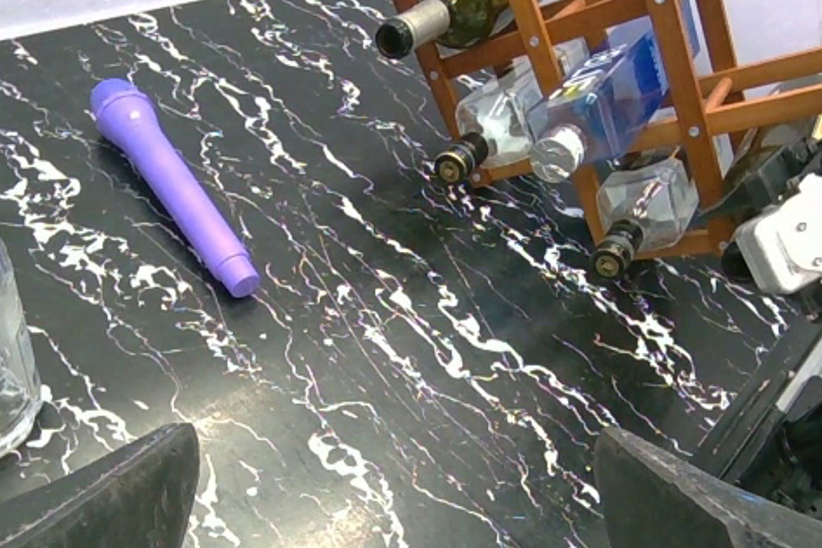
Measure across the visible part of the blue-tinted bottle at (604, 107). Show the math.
Real size ~ 7.1 cm
Opposite edges: (572, 74), (635, 139)
Size in pixels = sqrt((635 - 572)**2 + (139 - 74)**2) = 91 px
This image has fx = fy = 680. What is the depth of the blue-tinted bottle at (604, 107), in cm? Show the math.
Depth = focal length * real size / size in pixels = 680 * 7.1 / 91 = 53.1 cm
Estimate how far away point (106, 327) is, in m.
0.478
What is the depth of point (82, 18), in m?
0.682
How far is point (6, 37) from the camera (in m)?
0.637
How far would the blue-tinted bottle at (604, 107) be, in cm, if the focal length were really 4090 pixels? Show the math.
Depth = focal length * real size / size in pixels = 4090 * 7.1 / 91 = 319.1 cm
